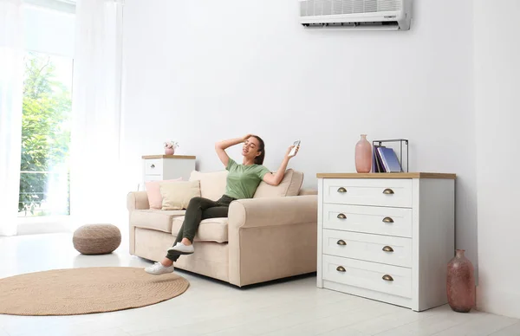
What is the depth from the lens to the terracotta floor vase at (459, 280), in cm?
285.9
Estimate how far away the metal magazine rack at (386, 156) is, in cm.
356.1
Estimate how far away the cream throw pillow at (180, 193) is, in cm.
451.6
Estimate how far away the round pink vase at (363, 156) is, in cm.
343.2
